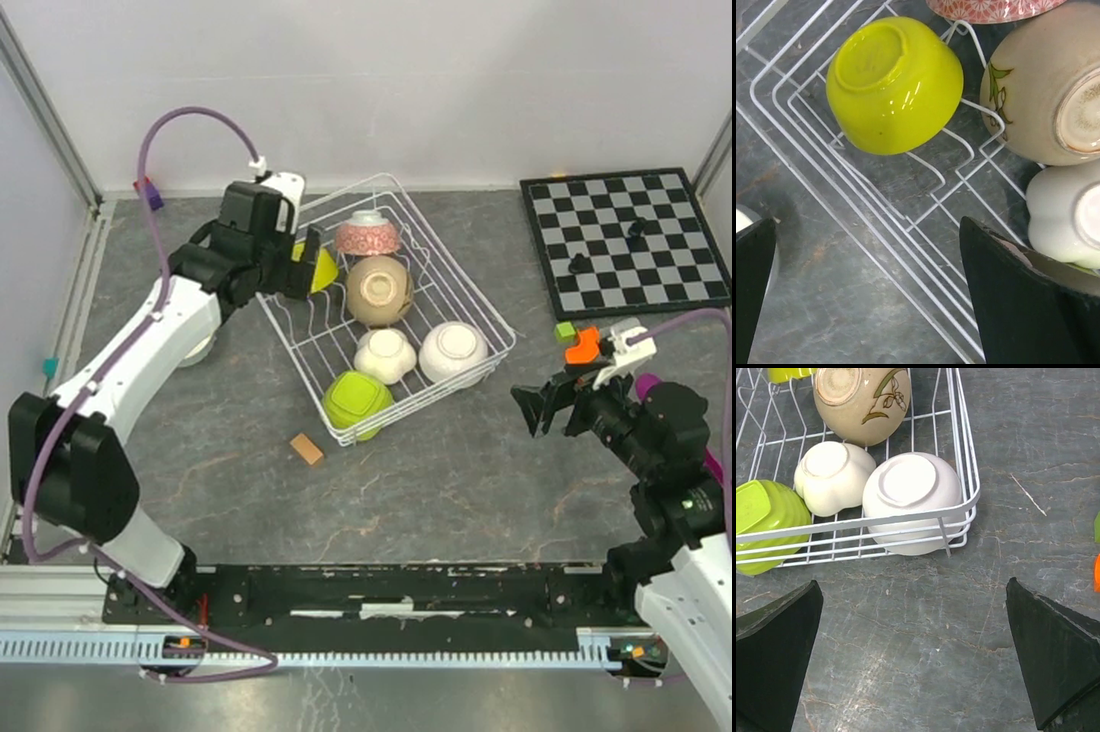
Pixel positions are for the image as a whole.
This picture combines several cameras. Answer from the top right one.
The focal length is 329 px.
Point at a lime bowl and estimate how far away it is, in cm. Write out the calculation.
Location: (894, 83)
Edges: (843, 132), (940, 40)
Size in pixels = √((940 − 843)² + (132 − 40)²) = 134 px
Actual size ≈ 9.8 cm
Depth = focal length × actual size / size in pixels = 329 × 9.8 / 134 = 24.1 cm
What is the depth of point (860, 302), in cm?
34.3
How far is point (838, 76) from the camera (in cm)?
24.2
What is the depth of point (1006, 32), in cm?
31.0
